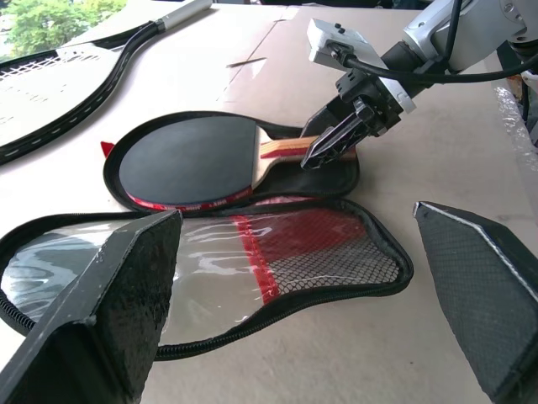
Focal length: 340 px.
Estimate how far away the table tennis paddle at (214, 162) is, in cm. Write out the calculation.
Actual size ≈ 17.4 cm
Edge pixels: (119, 164), (282, 161)
Size in the image = √((282 − 119)² + (164 − 161)²) = 163 px
Distance from the camera = focal length × actual size ÷ size in the image = 340 × 17.4 ÷ 163 = 36.3 cm
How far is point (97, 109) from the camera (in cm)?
44.6
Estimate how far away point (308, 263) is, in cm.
24.0
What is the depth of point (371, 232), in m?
0.275
